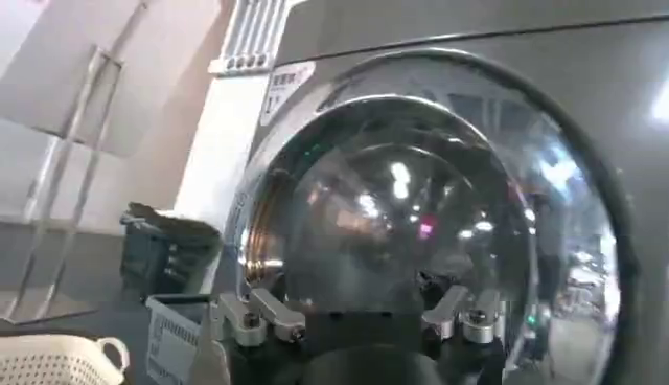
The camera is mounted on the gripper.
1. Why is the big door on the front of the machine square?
The big door on the machine is actually round, not square.
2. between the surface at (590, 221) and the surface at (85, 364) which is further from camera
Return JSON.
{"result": "surface at (85, 364)"}
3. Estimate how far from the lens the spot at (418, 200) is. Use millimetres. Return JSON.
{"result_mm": 453}
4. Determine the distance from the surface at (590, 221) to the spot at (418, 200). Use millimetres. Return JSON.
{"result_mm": 188}
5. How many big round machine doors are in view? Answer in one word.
One
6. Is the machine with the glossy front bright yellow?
No, the machine is dark grey.
